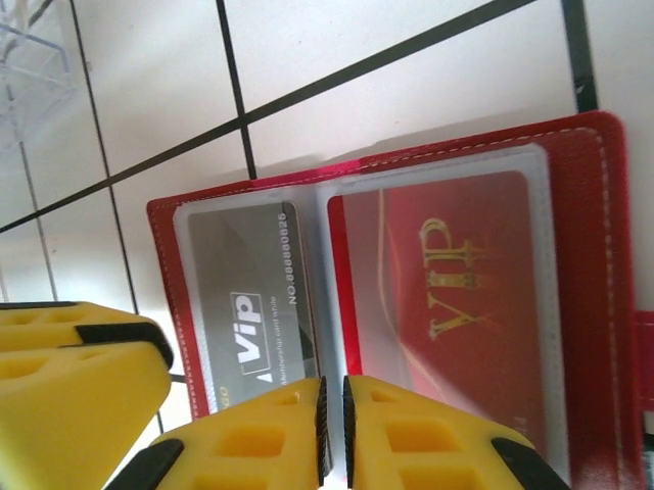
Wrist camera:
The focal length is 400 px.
Looking at this frame, how far are the fingertips from the red VIP card at (436,254), in metres? roughly 0.041m
From the wrist camera view, how far is the grey VIP card at (246,264) from the fingertips, in metres? roughly 0.056m
